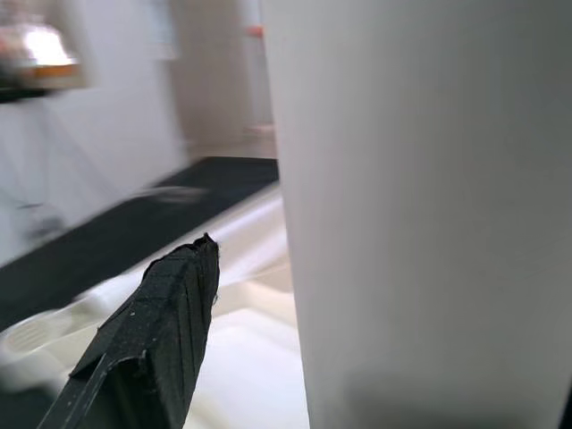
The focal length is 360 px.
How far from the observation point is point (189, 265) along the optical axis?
8.4 centimetres

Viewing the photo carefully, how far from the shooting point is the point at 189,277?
0.266 ft

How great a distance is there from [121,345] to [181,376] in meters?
0.014

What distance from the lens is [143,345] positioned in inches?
2.42

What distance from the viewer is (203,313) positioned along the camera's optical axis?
86 mm

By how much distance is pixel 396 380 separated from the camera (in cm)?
6.5

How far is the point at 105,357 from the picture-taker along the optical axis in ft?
0.201

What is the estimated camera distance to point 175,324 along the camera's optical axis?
70 millimetres

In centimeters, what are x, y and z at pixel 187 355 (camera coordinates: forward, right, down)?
(7.3, -2.0, 2.9)

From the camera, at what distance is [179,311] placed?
0.072 meters

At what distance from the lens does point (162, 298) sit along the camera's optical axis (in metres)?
0.072

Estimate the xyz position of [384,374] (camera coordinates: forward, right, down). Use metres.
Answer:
(0.066, 0.018, 0.030)

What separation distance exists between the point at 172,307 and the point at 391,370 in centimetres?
4.3

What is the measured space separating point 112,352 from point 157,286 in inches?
0.67

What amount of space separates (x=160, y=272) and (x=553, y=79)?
0.077 m

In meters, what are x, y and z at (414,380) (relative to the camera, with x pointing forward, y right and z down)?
(0.064, 0.023, 0.030)
